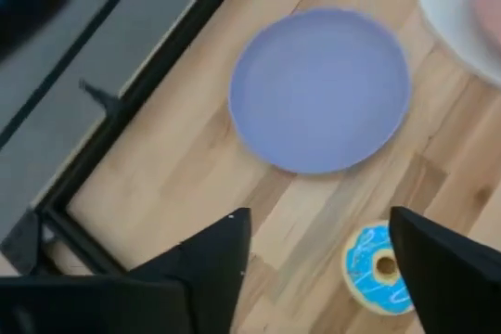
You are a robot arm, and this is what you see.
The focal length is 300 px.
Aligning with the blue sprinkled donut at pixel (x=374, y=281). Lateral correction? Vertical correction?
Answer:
right 6.0 cm, down 12.9 cm
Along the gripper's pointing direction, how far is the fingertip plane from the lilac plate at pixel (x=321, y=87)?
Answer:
around 26.0 cm
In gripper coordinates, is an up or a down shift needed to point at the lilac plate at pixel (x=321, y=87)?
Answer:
up
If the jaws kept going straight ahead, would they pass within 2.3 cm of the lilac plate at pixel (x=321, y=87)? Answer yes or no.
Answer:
no
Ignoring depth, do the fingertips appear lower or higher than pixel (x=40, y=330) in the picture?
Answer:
higher
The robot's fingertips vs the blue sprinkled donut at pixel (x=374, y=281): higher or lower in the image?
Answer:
higher
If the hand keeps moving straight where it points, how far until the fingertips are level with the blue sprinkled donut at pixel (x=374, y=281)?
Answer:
around 12.3 cm
